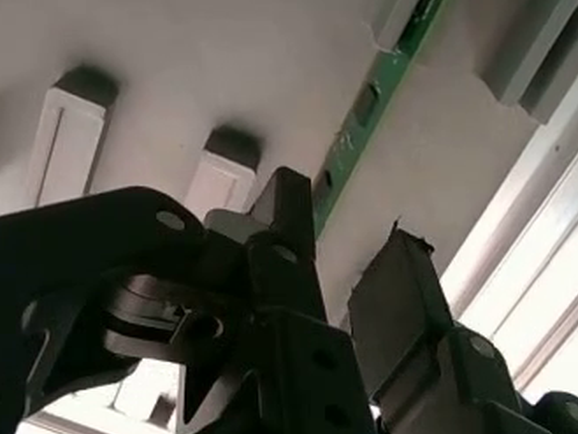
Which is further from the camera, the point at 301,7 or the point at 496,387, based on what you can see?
the point at 301,7

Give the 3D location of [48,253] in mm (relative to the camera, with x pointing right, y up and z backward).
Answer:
(-32, -5, -93)

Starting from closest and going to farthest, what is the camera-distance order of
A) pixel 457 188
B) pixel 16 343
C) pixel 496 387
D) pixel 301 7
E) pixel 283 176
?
1. pixel 16 343
2. pixel 496 387
3. pixel 283 176
4. pixel 301 7
5. pixel 457 188

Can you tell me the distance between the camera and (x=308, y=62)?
0.207 metres

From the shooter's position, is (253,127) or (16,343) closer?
(16,343)

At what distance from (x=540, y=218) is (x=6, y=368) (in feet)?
0.644

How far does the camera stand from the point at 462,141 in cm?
21.5

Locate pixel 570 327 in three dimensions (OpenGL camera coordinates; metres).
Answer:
(0.103, -0.041, -0.251)

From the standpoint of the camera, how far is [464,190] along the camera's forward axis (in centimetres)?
22.3

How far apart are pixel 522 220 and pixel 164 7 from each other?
13.2 centimetres

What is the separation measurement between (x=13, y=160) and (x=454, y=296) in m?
0.157

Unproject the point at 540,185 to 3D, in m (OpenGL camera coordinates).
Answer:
(0.082, 0.010, -0.227)

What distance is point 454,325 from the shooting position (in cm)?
12.9

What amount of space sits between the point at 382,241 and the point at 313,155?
0.126 ft

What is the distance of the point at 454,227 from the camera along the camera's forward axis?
0.229m

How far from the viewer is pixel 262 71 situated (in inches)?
8.21

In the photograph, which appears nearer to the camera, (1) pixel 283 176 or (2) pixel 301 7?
(1) pixel 283 176

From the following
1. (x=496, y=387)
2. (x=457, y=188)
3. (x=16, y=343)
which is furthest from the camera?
(x=457, y=188)

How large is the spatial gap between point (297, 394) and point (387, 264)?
0.076 m

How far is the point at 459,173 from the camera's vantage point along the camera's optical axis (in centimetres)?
22.0

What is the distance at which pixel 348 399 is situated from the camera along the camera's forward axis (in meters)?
0.086

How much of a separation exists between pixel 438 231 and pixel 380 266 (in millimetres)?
79

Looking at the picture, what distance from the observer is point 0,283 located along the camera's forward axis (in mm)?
84
